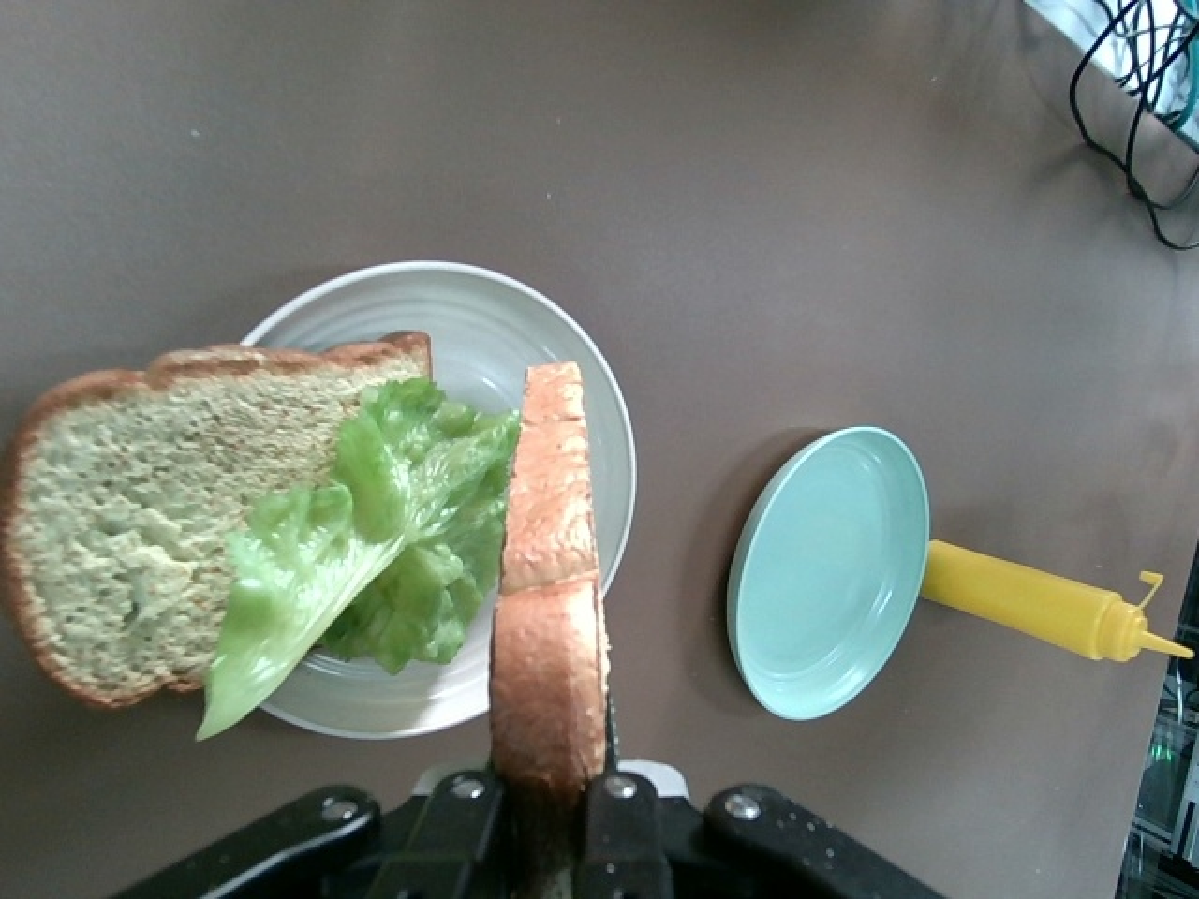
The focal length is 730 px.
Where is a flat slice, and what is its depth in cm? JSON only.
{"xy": [132, 515], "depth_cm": 21.2}
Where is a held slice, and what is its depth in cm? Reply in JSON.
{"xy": [551, 600], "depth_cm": 12.0}
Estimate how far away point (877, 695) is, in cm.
58.3
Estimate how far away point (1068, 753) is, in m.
0.876
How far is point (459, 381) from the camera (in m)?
0.310
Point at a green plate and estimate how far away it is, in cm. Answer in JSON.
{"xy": [830, 572], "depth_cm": 50.4}
